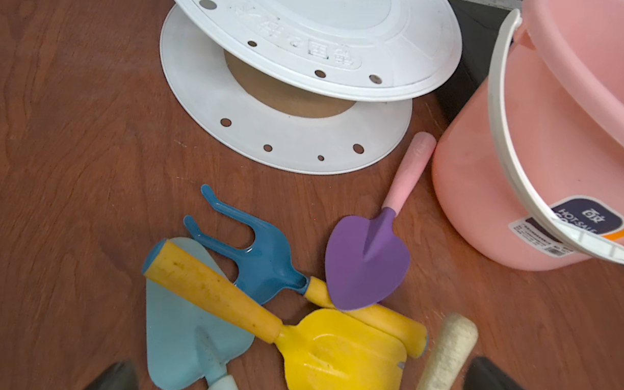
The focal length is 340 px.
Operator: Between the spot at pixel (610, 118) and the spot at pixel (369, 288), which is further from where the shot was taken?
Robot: The spot at pixel (369, 288).
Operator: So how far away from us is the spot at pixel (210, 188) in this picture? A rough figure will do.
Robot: Approximately 275 millimeters.
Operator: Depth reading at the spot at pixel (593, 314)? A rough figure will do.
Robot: Approximately 363 millimeters.
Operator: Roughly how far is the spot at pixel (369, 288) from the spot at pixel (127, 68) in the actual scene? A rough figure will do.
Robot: Approximately 296 millimeters.
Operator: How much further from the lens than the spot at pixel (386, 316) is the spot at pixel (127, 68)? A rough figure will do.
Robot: Approximately 54 millimeters.
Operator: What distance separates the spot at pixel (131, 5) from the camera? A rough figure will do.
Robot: Approximately 362 millimeters.
